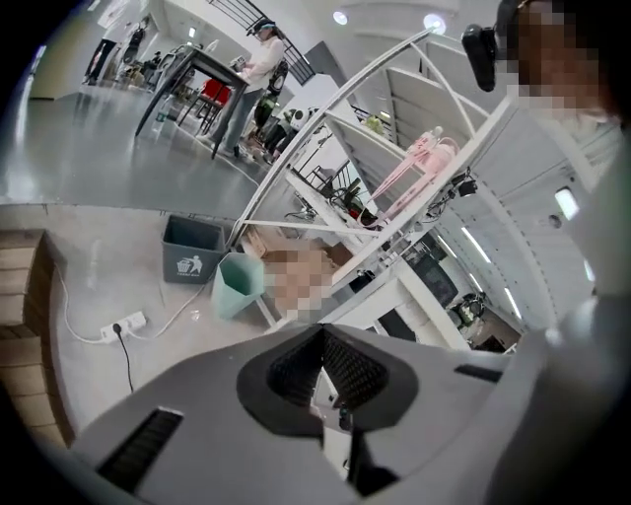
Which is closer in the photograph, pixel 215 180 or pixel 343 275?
pixel 343 275

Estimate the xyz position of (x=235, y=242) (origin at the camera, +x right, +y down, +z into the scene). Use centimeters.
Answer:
(-52.1, -6.1, 85.6)

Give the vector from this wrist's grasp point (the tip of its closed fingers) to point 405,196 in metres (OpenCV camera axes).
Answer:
(0.257, -0.222, 0.291)

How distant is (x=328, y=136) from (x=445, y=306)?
4.318 metres

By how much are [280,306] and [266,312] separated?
86 millimetres

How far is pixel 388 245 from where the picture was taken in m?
1.213

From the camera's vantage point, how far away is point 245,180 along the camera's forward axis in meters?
1.295

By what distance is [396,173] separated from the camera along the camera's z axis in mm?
411

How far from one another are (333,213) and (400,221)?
1.334 ft

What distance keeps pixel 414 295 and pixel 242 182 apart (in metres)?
1.454

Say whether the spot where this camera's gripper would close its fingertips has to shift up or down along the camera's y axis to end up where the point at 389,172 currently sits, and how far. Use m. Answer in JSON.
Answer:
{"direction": "up", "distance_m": 0.448}

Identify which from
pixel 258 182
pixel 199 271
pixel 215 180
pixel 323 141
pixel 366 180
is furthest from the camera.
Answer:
pixel 323 141

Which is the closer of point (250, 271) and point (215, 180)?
point (250, 271)

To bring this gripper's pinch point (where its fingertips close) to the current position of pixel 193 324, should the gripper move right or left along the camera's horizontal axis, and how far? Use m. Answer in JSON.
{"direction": "left", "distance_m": 0.574}

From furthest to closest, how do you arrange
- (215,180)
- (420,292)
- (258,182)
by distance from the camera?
(258,182) > (215,180) > (420,292)

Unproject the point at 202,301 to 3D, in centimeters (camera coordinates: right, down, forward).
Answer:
(-58.2, 24.8, 61.5)

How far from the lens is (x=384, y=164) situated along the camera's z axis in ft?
2.016

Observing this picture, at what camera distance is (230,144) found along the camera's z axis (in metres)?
1.292

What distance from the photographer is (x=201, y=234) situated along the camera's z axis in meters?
0.613

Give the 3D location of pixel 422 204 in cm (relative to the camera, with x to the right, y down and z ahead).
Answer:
(30.9, -14.2, 38.2)

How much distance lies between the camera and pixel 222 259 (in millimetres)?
603

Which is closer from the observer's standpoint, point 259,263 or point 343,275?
point 343,275

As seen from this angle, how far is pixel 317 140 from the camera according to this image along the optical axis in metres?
3.482

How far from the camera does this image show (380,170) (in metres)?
0.735

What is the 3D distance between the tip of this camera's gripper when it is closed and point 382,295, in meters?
0.249

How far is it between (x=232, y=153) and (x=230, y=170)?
454 mm

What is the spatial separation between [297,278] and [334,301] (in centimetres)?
101.3
